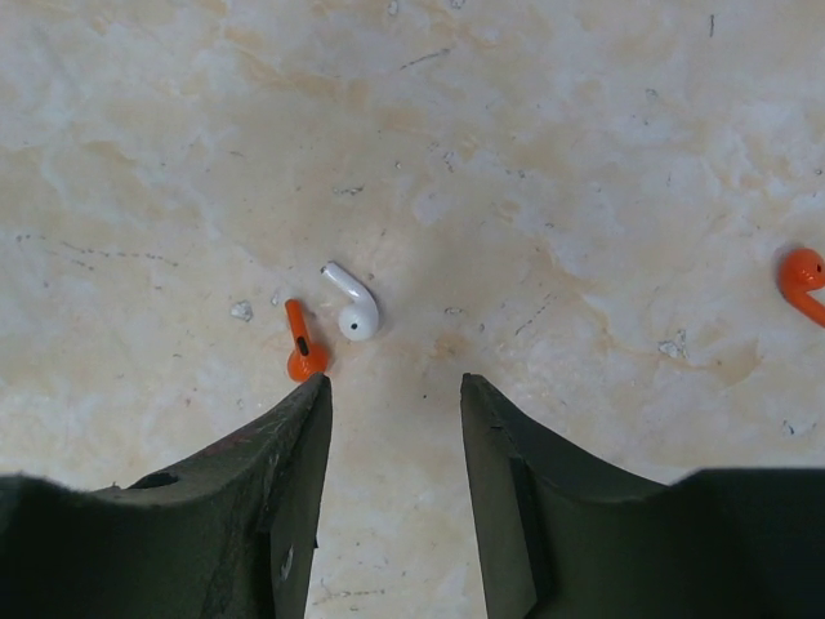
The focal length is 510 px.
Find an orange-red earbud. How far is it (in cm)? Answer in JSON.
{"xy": [803, 265], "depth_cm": 18.2}
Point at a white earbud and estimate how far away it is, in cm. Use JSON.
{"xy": [359, 321], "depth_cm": 19.6}
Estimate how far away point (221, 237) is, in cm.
20.1
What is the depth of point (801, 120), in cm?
18.3
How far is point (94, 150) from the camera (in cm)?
19.9
